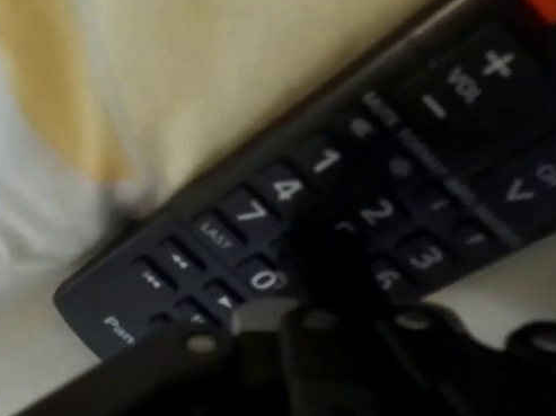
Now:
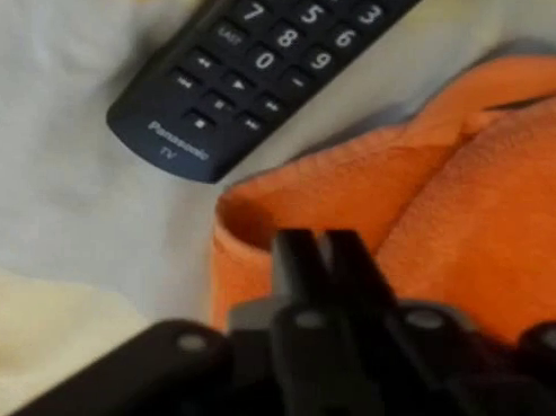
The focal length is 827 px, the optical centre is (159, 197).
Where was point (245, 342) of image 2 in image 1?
on the gripper
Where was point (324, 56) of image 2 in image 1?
hidden
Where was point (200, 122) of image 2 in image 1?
hidden
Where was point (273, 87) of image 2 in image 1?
hidden
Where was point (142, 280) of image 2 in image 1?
out of view
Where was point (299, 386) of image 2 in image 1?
on the gripper
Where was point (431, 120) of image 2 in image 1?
out of view
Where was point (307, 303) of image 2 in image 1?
on the gripper
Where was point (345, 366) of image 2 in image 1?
on the gripper
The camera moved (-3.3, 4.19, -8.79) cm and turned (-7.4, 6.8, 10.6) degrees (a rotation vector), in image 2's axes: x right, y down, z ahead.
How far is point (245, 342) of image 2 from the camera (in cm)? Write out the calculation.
Match in image 1: it moves with the camera, so can't triangulate
Depth ≈ 13.1 cm
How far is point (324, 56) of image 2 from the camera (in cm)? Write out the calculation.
Match in image 1: hidden, so can't triangulate
Depth ≈ 26.5 cm
